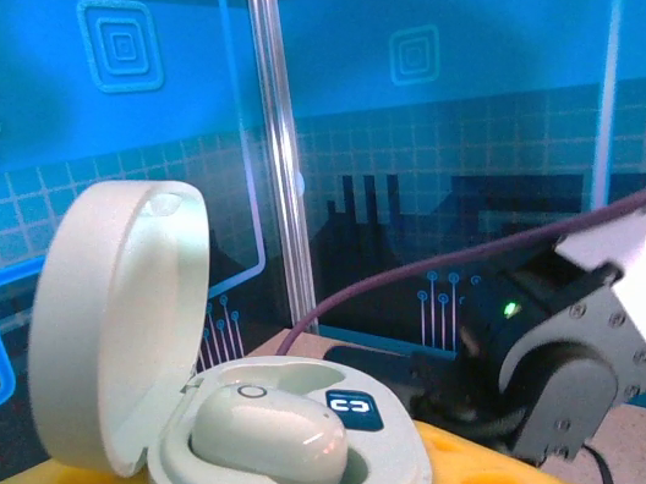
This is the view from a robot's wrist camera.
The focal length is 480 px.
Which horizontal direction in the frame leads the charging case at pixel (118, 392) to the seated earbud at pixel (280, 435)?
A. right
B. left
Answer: A
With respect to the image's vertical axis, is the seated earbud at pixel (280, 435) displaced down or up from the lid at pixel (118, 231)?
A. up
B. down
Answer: B
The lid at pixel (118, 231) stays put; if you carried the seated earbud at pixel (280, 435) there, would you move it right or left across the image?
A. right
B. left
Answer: B
